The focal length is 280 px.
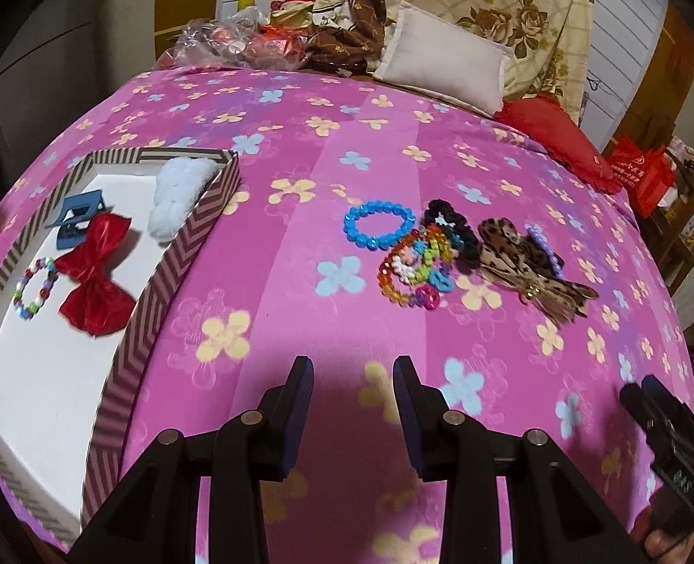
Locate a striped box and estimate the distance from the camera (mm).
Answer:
(142, 300), 132 mm

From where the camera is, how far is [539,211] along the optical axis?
1.085ft

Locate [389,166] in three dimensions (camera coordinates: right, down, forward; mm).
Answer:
(48, -134, 309)

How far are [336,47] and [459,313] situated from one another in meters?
0.794

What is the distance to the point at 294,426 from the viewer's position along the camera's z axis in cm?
7.9

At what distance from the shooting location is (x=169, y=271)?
159 mm

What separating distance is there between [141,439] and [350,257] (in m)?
0.200

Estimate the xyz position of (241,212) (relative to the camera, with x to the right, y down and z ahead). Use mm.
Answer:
(-93, -61, 232)

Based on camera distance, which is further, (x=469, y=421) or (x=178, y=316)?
(x=178, y=316)

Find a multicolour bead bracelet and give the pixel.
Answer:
(33, 288)

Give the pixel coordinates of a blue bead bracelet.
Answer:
[377,226]

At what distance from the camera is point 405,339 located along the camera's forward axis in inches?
7.36

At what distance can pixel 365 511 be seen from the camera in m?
0.120

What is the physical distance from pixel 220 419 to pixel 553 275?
303 mm

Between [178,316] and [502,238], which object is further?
[502,238]

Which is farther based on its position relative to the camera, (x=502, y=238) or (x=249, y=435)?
(x=502, y=238)

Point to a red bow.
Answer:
(96, 277)

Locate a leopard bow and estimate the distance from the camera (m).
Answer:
(525,268), 0.222 m

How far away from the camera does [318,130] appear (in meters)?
0.320

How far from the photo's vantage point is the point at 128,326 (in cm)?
12.0

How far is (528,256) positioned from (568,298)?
58 mm

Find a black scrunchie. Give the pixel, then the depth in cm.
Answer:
[451, 231], 23.9 cm

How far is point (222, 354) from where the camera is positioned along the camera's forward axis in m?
0.161
